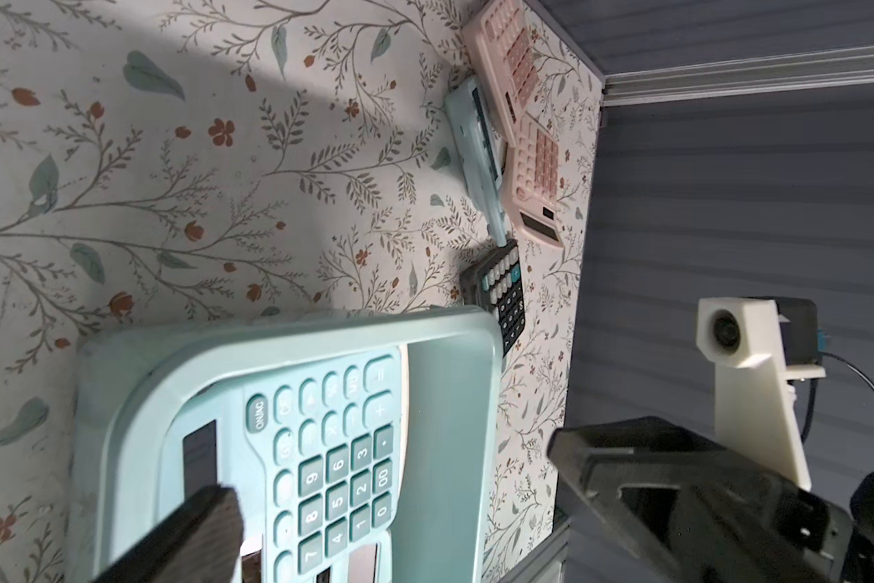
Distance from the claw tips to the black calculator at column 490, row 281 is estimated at 411 mm.
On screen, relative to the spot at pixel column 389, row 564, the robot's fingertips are higher.
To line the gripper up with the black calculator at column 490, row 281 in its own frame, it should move 44 mm to the right and 173 mm down.
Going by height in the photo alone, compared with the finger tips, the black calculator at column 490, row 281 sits higher.
